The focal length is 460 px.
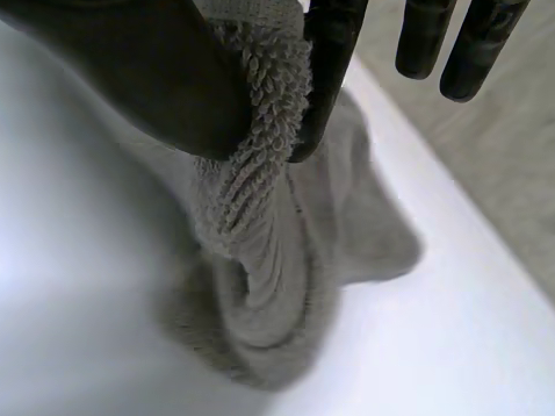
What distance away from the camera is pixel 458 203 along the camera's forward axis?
2.071 ft

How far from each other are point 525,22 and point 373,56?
237 millimetres

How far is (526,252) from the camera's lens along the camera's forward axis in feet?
2.02

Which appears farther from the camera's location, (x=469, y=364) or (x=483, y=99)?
(x=483, y=99)

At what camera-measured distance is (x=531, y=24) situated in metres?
0.61

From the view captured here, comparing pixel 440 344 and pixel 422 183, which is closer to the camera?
pixel 440 344

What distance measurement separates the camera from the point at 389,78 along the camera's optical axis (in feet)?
2.46

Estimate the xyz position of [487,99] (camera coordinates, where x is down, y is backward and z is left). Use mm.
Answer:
(-156, -648, -302)

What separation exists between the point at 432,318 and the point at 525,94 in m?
0.36

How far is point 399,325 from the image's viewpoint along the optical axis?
1.402 ft

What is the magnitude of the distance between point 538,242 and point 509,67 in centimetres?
24.4

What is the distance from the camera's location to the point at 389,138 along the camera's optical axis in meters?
0.65

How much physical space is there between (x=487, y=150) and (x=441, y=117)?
0.283 feet

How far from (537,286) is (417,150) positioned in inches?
9.63

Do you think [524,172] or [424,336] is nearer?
[424,336]

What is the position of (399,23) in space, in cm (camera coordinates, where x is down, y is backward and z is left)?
(-30.2, -73.7, -20.1)

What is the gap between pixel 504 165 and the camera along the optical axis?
0.63 m

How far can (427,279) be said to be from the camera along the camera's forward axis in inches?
19.32

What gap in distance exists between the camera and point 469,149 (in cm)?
66.5

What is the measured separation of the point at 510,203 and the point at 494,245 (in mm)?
68

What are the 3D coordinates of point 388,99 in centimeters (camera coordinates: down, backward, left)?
(-17.8, -74.2, -18.2)
